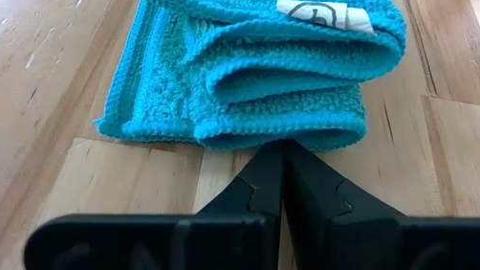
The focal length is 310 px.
Camera distance of the small white label? Use centimetres. No need to be exact.

The small white label lies at roughly 8 cm from the camera.

